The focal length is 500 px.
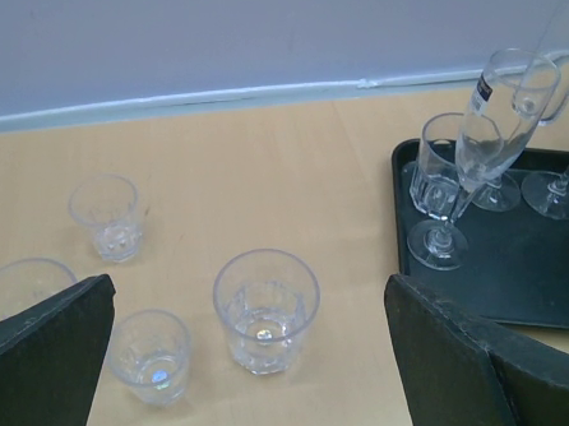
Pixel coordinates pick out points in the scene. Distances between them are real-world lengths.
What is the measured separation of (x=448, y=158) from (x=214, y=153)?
0.268 metres

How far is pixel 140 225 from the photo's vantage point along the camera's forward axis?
51.1 cm

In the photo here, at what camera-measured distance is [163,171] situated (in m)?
0.585

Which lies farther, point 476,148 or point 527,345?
point 476,148

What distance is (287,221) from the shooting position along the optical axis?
1.794 ft

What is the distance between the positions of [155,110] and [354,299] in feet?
1.232

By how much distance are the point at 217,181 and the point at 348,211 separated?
15.4 centimetres

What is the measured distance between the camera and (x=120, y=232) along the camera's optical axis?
1.574 feet

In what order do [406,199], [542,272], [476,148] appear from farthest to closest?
[406,199] → [542,272] → [476,148]

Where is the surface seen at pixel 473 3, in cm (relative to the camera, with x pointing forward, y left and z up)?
(66.7, -24.8, 27.4)

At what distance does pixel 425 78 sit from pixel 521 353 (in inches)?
27.69

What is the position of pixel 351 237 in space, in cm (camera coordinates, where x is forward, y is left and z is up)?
(53.7, -7.1, -2.7)

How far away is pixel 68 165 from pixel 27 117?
0.413 ft

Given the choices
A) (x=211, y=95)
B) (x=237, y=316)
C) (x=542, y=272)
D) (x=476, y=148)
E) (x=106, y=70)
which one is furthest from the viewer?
(x=211, y=95)

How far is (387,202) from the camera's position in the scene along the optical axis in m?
0.572

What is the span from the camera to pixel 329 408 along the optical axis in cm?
42.0

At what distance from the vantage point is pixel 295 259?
0.407m

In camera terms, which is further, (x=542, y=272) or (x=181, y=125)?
(x=181, y=125)

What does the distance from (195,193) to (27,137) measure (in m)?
0.237

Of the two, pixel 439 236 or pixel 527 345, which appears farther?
pixel 439 236

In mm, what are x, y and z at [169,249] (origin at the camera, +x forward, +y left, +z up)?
(516, 120, -38)

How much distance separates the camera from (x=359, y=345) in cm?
45.8

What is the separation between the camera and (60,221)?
53.3 cm
